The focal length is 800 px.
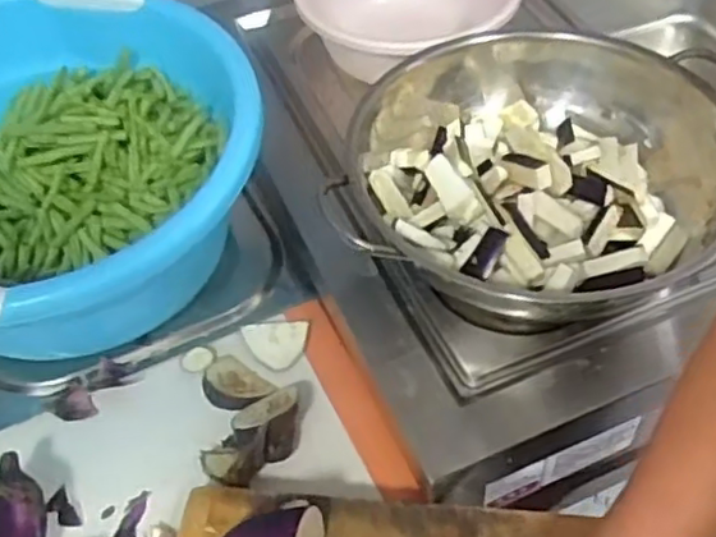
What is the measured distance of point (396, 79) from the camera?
76.9 centimetres

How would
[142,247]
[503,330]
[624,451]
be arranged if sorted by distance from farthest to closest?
[624,451]
[503,330]
[142,247]

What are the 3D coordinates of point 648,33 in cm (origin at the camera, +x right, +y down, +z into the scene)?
(45.8, -36.9, 124.6)

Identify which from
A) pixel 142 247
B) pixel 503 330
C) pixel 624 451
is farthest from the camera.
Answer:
pixel 624 451

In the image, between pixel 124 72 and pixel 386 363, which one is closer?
pixel 386 363

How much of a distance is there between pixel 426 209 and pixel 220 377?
229mm

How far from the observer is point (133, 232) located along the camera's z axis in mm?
723

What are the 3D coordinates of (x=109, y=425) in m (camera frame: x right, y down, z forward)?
(-0.207, 0.131, 0.680)

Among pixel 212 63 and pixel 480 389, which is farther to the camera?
pixel 212 63

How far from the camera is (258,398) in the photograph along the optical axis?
684mm

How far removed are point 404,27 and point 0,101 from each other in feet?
1.541

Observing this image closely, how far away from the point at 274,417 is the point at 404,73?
1.153 ft

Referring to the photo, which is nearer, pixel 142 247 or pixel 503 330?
pixel 142 247

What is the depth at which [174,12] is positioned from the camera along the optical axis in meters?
0.764

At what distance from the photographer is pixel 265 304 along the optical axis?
2.478 feet

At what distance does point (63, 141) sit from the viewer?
0.756 metres

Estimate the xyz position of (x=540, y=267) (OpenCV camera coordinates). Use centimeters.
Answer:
(14.4, 0.0, 62.6)

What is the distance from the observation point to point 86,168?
2.490ft

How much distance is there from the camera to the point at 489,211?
0.661 m

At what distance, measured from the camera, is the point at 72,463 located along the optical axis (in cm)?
65.8

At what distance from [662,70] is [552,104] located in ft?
0.346

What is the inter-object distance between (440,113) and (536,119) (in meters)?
0.102

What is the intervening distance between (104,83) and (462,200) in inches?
14.77
